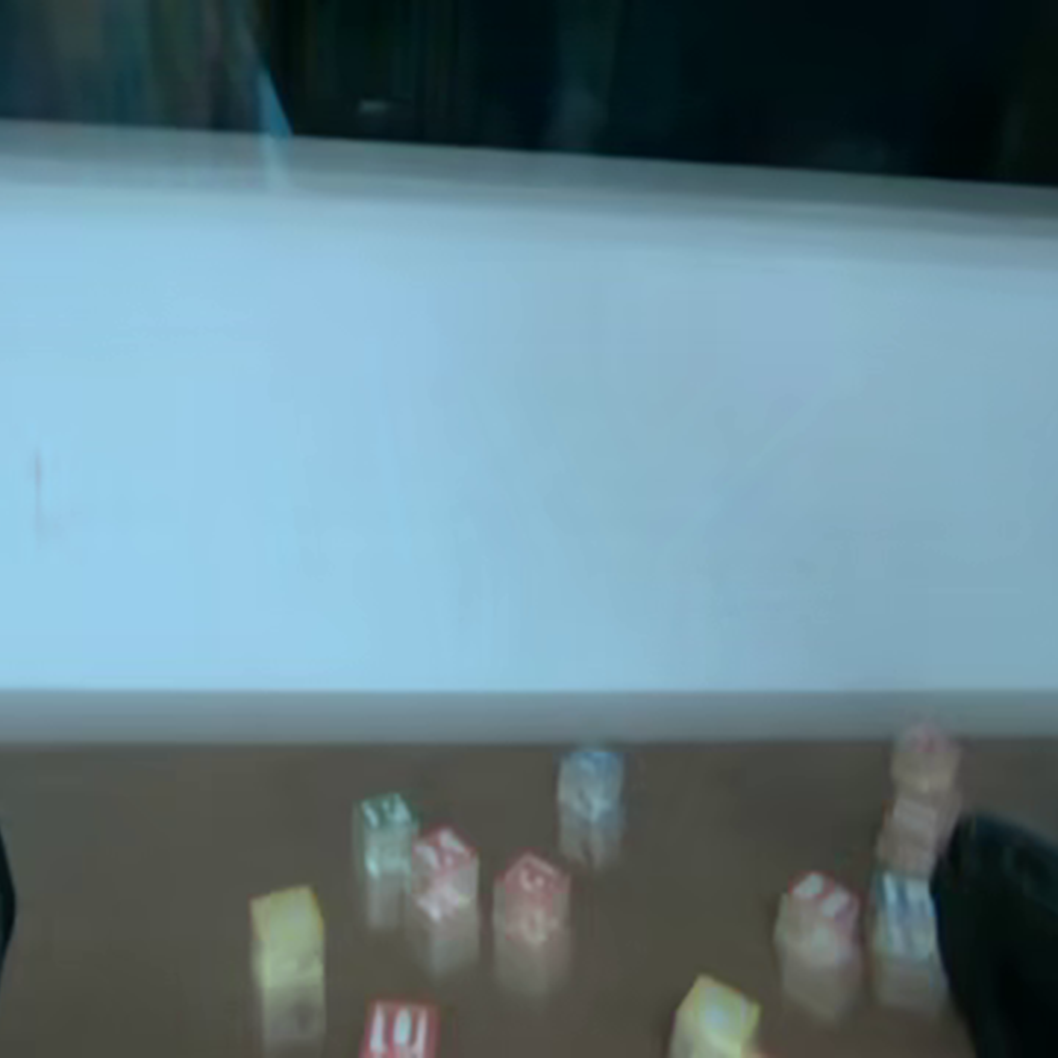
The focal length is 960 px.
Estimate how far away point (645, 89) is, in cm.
59.7
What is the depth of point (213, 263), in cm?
58.3
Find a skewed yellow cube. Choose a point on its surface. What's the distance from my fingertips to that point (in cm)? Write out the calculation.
Where the fingertips would meet: at (454, 868), depth ≈ 9.5 cm
Skewed yellow cube: at (286, 912), depth ≈ 46.6 cm
Ahead = object depth - fingertip depth = 46.6 - 9.5 = 37.1 cm
Right of the fingertips ≈ -8.6 cm
Down from the fingertips ≈ 15.3 cm
Distance = √(ahead² + right² + down²) = √(37.1² + (-8.6)² + 15.3²) = 41.0 cm
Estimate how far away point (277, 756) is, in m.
0.631
